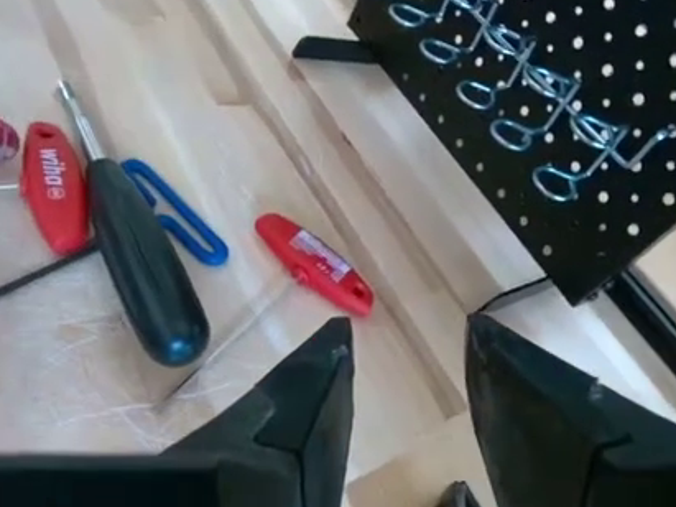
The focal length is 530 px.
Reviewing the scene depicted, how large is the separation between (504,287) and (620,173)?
0.102m

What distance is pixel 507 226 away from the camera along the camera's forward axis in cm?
36.4

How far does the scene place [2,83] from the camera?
0.299 m

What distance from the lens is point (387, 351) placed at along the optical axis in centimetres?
28.3

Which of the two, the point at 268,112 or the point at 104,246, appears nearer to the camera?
the point at 104,246

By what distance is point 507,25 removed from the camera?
33.5 centimetres

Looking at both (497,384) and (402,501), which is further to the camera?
(402,501)

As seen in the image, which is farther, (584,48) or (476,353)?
(584,48)

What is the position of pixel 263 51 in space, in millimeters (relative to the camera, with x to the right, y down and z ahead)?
(-58, -159, 422)

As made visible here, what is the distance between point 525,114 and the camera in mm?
334

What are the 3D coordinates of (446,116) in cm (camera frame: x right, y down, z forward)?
(8.0, -10.1, 38.7)

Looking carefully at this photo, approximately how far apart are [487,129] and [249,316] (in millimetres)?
209

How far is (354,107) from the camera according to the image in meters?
0.421

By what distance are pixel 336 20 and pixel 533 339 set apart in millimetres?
351

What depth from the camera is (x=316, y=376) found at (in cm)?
7.7

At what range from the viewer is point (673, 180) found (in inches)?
10.74

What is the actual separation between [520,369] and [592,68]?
27.8 cm

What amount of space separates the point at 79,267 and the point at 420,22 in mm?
283

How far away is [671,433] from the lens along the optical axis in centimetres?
6.0

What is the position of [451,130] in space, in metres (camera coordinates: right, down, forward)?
(0.084, -0.090, 0.387)

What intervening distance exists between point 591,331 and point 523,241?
3.09 inches

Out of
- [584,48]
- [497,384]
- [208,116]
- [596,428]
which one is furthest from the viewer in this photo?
[208,116]

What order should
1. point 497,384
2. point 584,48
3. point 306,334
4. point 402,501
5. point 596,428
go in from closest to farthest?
point 596,428 → point 497,384 → point 402,501 → point 306,334 → point 584,48
